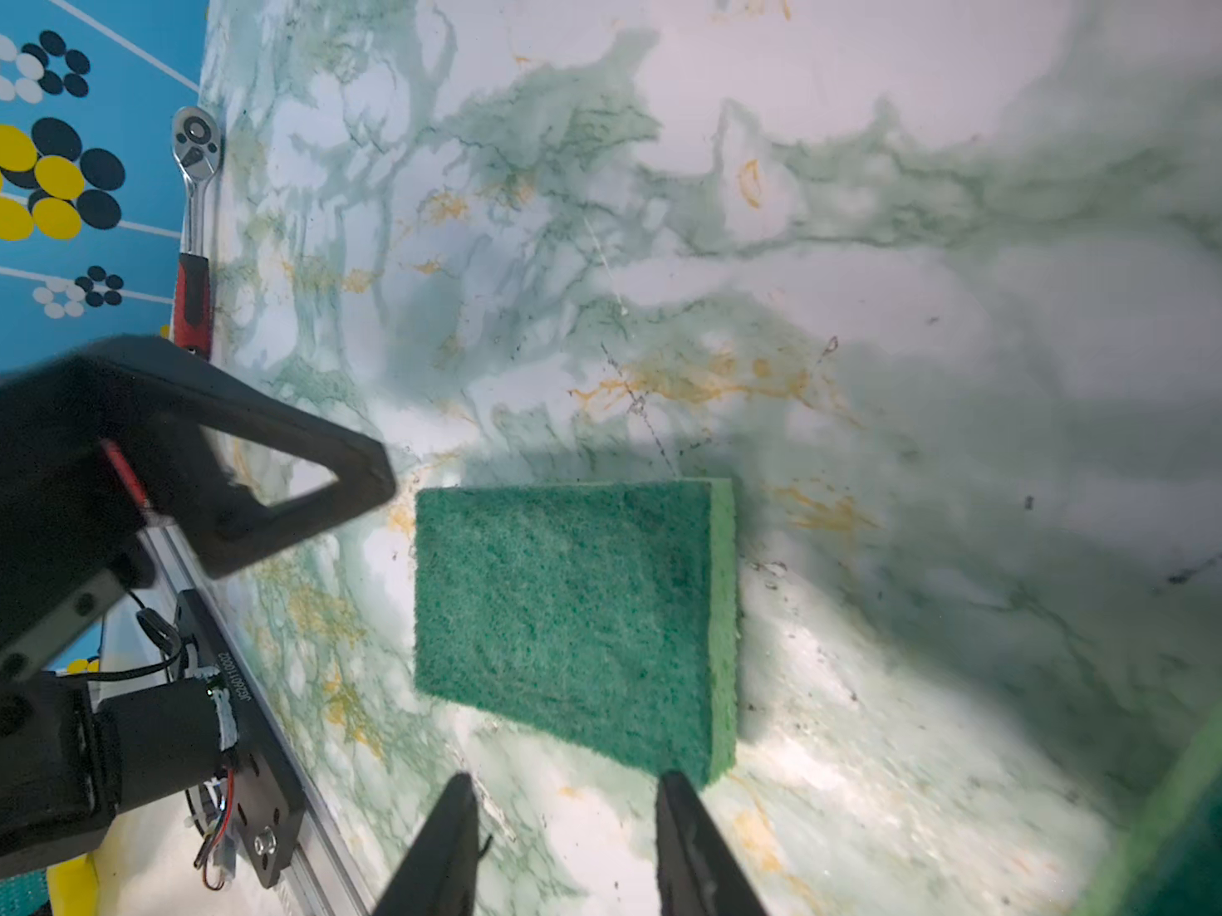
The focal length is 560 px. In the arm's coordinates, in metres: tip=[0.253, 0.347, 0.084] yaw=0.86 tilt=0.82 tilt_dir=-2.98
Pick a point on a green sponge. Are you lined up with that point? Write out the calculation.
Green sponge: pixel (571, 583)
Going straight down, the gripper lands at: (698, 707)
Offset right in the image ≈ -0.039 m
Offset up in the image ≈ 0.025 m
Image right, in the arm's axes = (cos(yaw), sin(yaw)) = (cos(0.86), sin(0.86)) = (0.652, 0.758)
Image up, in the arm's axes = (-sin(yaw), cos(yaw)) = (-0.758, 0.652)
Move = offset right × image right + offset up × image up = -0.039 × (0.652, 0.758) + 0.025 × (-0.758, 0.652) = (-0.044, -0.013) m
New position = tip + move = (0.253, 0.347) + (-0.044, -0.013) = (0.209, 0.334) m
Distance to move = √((-0.044)² + (-0.013)²) = 0.046 m
Lined up (within 0.02 m)? 0.046 ≥ 0.02, so no
